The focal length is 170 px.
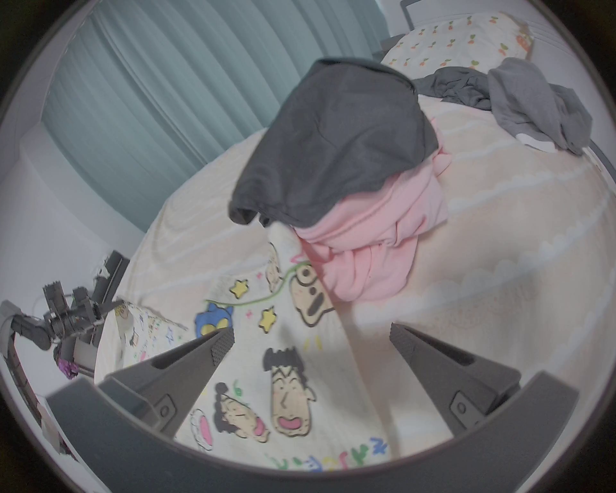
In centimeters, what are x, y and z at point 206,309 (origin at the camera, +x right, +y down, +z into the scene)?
(-9.8, 6.2, 14.1)

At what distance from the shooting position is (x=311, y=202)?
0.353ft

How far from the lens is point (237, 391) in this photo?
0.320 ft

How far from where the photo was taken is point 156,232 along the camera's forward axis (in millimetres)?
595

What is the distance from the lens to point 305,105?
13.3cm

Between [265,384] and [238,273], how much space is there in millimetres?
122

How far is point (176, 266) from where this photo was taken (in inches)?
11.47

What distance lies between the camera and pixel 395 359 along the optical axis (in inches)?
3.29

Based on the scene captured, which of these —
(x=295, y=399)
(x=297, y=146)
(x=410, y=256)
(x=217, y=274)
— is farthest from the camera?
(x=217, y=274)

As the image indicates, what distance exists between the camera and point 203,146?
1.095m

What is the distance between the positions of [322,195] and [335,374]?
106 millimetres

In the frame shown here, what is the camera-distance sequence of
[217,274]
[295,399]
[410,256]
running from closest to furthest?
1. [295,399]
2. [410,256]
3. [217,274]

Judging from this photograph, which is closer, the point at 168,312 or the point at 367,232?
the point at 367,232

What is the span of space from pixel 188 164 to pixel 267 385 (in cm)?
170.8

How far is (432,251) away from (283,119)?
6.91 inches

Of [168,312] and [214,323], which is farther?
[168,312]

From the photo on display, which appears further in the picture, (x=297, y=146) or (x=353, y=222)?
(x=297, y=146)

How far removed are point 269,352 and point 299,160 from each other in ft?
0.490

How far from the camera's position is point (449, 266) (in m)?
0.098

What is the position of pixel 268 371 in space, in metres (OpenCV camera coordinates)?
(-0.028, 0.090, 0.100)

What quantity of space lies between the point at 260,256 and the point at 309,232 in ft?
0.336

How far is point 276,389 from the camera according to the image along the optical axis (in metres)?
0.089

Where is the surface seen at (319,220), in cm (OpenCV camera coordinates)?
(0.8, -1.6, 10.1)
